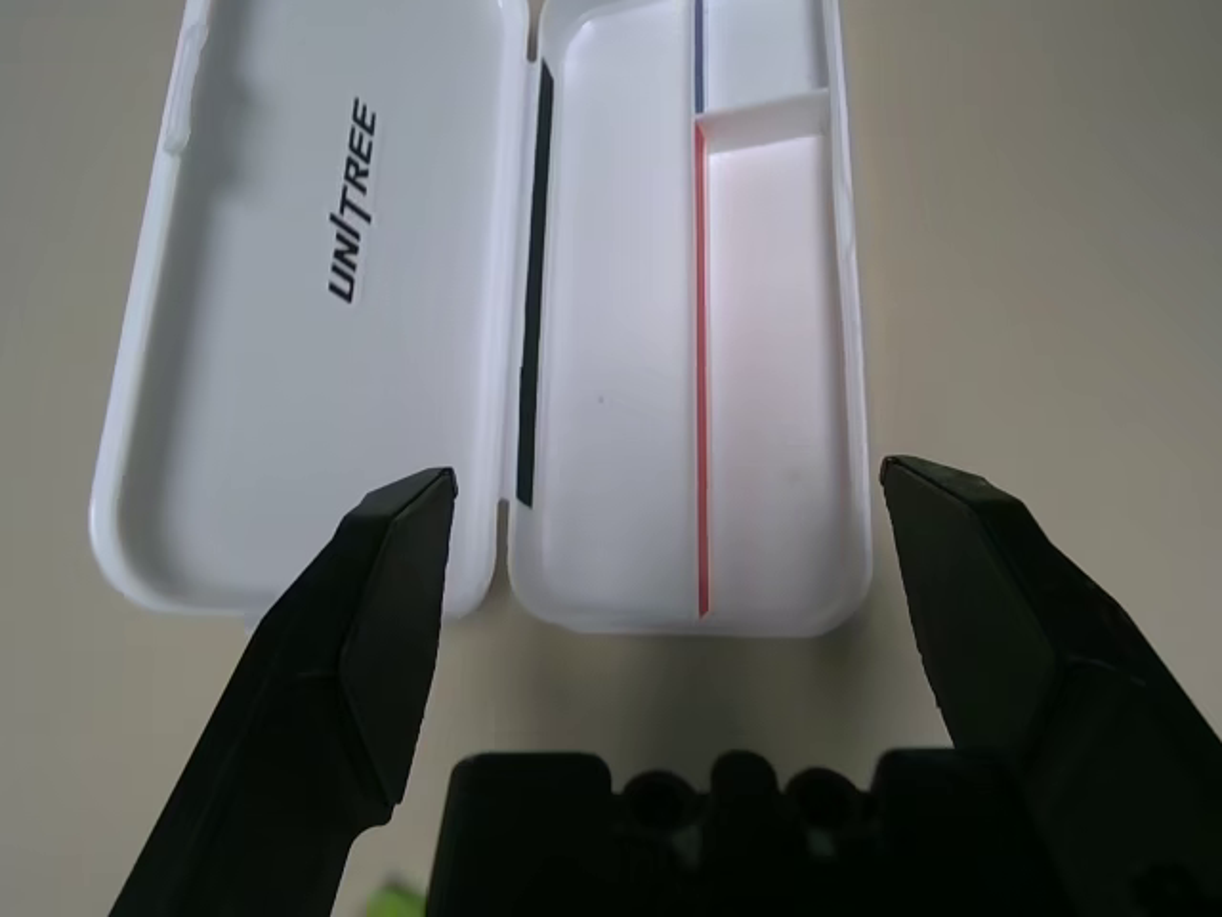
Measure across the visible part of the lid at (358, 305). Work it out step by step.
Real size ~ 8.7 cm
Endpoints: (132, 290), (511, 316)
Size in the image = sqrt((511 - 132)**2 + (316 - 290)**2) = 380 px
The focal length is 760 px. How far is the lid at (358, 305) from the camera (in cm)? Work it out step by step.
Depth = focal length * real size / size in the image = 760 * 8.7 / 380 = 17.4 cm
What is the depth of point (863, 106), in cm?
20.2
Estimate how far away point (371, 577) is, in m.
0.09
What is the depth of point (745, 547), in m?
0.17
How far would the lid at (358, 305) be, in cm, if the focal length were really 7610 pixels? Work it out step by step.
Depth = focal length * real size / size in the image = 7610 * 8.7 / 380 = 174.2 cm
